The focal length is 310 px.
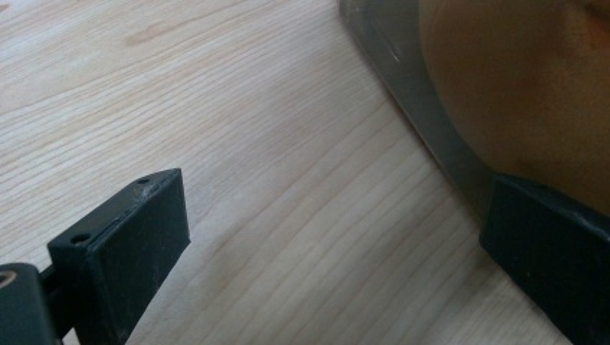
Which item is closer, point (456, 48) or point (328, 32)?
point (456, 48)

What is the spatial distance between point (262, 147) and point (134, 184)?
0.06 metres

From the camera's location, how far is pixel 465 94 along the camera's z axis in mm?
100

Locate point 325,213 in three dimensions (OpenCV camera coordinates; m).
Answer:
(0.008, 0.016, 0.122)

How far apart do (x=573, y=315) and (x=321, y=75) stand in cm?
12.1

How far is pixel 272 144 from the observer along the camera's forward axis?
0.13m

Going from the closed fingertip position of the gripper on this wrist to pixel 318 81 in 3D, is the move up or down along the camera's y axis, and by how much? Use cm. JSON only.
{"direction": "up", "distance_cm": 5.0}

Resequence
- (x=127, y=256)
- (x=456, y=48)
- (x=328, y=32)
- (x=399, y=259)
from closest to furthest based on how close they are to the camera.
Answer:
(x=127, y=256) < (x=456, y=48) < (x=399, y=259) < (x=328, y=32)

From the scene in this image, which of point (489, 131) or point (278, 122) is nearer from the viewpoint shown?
point (489, 131)

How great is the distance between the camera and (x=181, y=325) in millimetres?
104

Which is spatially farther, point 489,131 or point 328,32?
point 328,32

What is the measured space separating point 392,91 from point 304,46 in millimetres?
48

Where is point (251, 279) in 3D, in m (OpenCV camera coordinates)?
(-0.019, 0.038, 0.111)

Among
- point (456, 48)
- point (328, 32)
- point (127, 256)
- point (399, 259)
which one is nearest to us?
point (127, 256)

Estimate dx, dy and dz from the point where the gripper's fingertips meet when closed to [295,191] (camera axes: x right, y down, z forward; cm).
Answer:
(-1.3, 0.0, 1.1)

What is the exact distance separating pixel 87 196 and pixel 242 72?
0.268 ft

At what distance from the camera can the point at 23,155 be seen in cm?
12.3

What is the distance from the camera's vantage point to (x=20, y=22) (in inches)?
5.82

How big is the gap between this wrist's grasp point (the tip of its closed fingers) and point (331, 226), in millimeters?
15

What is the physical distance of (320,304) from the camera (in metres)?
0.11

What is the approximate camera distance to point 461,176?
123 millimetres

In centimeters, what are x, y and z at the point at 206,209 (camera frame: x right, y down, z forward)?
(-3.8, 1.4, 11.9)

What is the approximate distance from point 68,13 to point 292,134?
0.419 ft

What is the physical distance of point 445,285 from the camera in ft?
0.38

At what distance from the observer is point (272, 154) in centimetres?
13.0

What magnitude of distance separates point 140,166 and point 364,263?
0.10 metres

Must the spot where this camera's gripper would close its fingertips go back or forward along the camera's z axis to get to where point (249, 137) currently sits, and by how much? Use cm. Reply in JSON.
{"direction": "forward", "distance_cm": 1.8}
